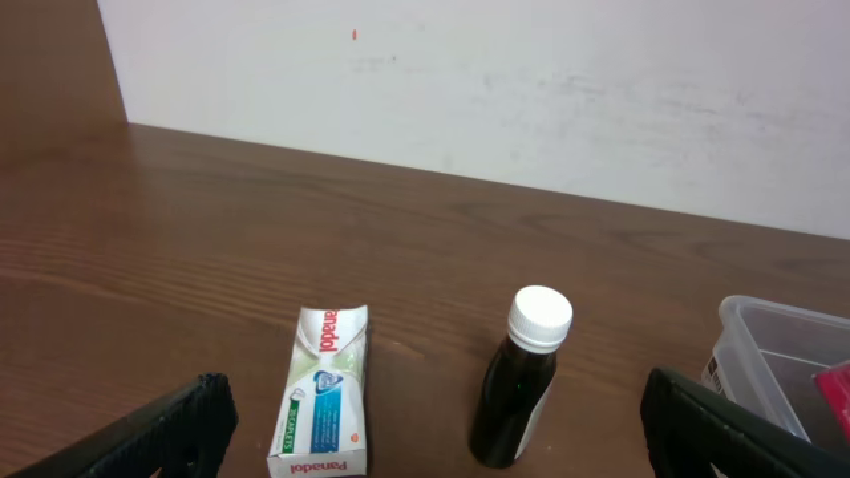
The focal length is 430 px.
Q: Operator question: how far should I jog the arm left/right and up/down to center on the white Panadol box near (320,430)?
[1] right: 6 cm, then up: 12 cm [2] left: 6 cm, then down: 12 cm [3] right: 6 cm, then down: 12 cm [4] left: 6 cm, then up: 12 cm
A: 2
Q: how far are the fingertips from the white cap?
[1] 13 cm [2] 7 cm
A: 1
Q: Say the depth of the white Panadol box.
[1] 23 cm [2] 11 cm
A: 1
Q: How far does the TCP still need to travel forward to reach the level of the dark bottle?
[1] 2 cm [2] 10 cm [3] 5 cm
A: 2
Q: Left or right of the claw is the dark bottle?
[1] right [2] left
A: 1
